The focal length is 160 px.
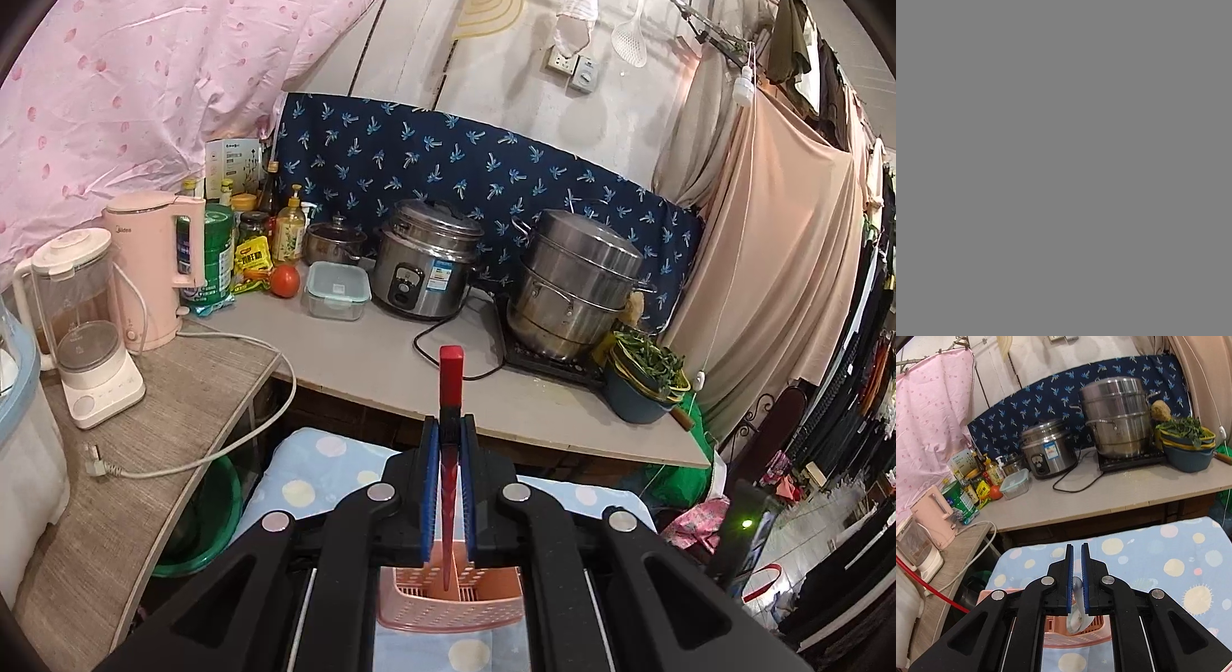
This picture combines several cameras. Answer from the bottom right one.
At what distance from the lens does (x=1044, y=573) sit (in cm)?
38.9

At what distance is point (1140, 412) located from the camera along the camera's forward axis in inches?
18.52

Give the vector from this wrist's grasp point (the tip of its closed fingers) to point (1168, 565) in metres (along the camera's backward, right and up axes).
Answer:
(-0.142, 0.209, -0.090)

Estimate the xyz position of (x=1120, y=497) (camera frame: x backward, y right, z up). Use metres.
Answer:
(-0.477, 0.176, 0.020)

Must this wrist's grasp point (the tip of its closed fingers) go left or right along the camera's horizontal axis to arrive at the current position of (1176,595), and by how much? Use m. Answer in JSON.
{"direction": "right", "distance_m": 0.197}

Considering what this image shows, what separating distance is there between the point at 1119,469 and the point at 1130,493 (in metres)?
0.171

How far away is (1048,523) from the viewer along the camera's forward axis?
51.2cm

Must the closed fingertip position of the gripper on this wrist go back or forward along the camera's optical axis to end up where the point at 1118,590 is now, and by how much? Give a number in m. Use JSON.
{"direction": "back", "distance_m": 0.061}

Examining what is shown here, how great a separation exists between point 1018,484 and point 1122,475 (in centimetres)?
44.9

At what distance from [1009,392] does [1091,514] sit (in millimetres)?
1021

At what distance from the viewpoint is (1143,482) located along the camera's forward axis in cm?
49.9

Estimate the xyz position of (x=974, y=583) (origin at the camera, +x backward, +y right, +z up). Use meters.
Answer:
(-0.556, -0.399, -0.339)

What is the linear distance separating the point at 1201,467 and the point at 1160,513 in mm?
261

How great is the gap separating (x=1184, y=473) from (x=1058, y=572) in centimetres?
59.5

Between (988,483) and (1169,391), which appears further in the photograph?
(988,483)

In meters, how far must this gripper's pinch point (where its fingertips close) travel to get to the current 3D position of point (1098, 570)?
0.041

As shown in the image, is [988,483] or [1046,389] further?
[988,483]

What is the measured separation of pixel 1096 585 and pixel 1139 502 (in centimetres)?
40.9

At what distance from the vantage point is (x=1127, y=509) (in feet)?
1.449

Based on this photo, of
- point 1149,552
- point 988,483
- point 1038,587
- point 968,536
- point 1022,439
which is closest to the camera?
point 1038,587

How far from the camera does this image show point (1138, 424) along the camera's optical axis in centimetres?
49.5

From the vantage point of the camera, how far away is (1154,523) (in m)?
0.601

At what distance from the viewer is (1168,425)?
44.3 centimetres

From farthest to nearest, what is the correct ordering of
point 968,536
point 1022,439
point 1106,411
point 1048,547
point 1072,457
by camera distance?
point 1072,457, point 1022,439, point 968,536, point 1106,411, point 1048,547

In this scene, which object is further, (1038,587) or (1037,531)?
(1037,531)

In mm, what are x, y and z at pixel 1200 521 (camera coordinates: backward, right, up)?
(-313, 365, -45)

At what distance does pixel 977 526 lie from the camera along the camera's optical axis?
59.0cm
